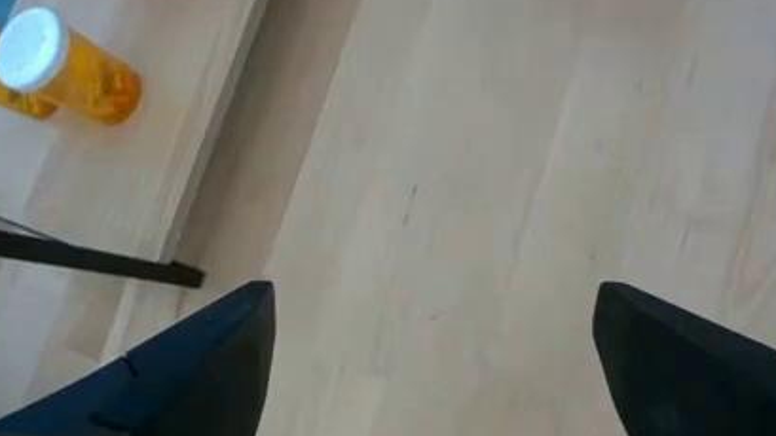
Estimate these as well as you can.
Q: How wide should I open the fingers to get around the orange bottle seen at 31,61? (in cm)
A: 3.7 centimeters
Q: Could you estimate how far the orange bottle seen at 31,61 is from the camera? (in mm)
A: 312 millimeters
